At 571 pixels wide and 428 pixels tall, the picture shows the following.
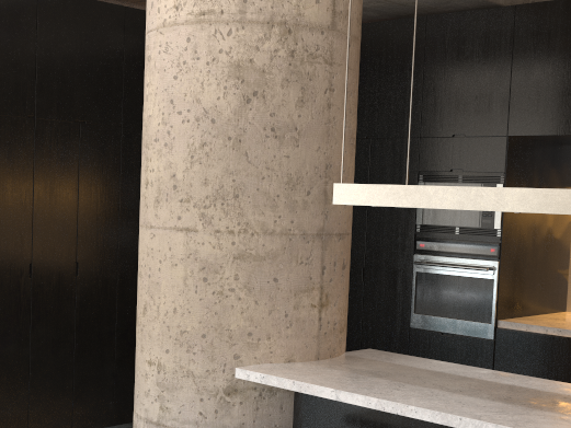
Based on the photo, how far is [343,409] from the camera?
4345mm

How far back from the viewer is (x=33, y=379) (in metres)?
6.41

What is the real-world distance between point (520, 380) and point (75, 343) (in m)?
3.40

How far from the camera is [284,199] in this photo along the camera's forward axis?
4480 mm

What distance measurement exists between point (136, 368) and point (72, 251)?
198cm

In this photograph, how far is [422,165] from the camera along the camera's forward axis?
697 centimetres

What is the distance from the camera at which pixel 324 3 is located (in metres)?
4.55

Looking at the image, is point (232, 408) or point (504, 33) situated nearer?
point (232, 408)

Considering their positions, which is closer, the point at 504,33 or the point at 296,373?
the point at 296,373

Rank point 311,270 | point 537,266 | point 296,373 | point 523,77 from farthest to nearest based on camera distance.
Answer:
1. point 537,266
2. point 523,77
3. point 311,270
4. point 296,373

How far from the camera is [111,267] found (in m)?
6.88

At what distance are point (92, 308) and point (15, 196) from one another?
101 centimetres

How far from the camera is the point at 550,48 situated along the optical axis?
250 inches

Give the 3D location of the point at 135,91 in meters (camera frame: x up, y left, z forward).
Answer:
(0.88, 1.08, 6.98)

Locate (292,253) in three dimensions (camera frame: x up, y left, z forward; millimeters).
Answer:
(-184, -29, 4504)

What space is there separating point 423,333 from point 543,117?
169 cm

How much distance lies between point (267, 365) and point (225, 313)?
0.31 meters

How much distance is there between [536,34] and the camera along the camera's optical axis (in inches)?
253

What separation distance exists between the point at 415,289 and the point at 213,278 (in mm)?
2841

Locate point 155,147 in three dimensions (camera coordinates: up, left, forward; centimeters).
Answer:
(32, 63, 466)

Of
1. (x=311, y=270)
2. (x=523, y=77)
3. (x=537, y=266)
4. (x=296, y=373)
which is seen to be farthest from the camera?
(x=537, y=266)

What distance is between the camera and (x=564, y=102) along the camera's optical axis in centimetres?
629

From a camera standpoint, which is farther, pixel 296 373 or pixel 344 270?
pixel 344 270
